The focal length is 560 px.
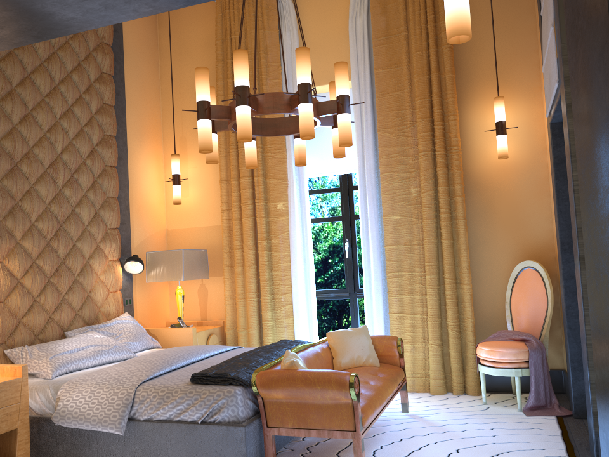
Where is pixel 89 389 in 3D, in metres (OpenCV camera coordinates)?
(-1.34, 1.00, 3.49)

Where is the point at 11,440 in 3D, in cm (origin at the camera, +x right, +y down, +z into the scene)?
(-175, 126, 333)

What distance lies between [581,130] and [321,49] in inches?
181

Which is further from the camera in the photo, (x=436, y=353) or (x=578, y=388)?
(x=436, y=353)

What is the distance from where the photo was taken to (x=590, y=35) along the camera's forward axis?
1.16 metres

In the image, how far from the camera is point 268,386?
10.4ft

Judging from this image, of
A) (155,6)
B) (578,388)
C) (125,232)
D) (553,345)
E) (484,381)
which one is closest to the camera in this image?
(155,6)

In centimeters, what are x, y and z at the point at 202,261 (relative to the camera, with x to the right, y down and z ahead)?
(-103, 33, 565)

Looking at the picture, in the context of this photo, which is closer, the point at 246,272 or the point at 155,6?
the point at 155,6

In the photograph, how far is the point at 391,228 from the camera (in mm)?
5208

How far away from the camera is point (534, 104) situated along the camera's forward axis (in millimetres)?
4988

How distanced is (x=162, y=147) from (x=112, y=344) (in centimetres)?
260

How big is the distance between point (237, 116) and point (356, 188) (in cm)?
266

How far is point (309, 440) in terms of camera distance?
3.84m

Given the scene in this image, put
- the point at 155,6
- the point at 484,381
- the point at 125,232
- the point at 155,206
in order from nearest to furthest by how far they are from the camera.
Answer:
the point at 155,6 < the point at 484,381 < the point at 125,232 < the point at 155,206

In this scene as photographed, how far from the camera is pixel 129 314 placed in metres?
5.22

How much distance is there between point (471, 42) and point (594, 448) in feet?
11.9

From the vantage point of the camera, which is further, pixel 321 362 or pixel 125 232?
pixel 125 232

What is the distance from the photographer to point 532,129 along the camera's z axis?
4983mm

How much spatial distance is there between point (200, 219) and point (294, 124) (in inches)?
94.4

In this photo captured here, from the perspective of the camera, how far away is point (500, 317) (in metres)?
5.00

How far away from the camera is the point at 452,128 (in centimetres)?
502

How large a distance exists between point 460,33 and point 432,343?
347 centimetres
